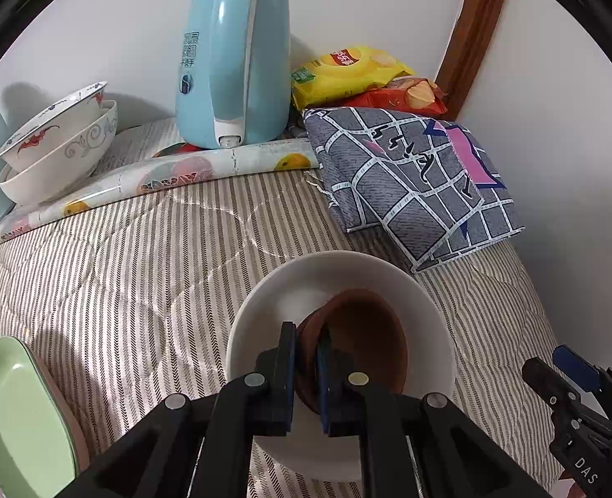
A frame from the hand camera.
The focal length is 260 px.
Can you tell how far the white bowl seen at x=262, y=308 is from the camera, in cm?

About 13.1 cm

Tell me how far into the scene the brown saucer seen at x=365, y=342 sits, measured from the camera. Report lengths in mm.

About 126 mm

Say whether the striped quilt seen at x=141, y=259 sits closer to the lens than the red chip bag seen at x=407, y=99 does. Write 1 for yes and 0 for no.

1

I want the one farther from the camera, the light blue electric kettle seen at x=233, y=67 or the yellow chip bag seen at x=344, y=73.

The yellow chip bag

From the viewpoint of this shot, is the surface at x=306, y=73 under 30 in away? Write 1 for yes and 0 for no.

1

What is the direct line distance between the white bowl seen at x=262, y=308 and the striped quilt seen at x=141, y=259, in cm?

About 13.1 cm

